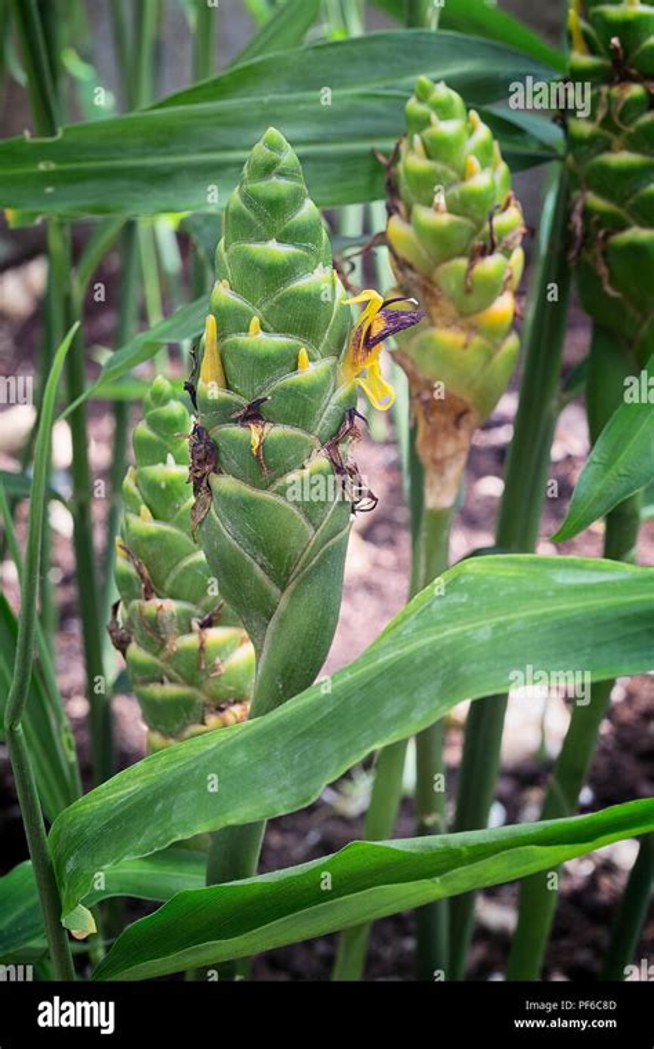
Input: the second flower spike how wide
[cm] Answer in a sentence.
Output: A gripper closing on the second flower spike needs an opening of about 4 cm.
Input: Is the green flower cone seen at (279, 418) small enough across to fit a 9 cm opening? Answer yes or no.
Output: Yes
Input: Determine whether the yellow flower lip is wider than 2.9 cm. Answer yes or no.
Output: No
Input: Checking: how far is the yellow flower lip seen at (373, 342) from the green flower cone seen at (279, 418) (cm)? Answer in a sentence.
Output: As the crow flies, the yellow flower lip seen at (373, 342) to the green flower cone seen at (279, 418) is 3 cm.
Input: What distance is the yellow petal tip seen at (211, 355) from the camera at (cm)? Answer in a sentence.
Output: The estimated depth of the yellow petal tip seen at (211, 355) from the camera is 40 cm.
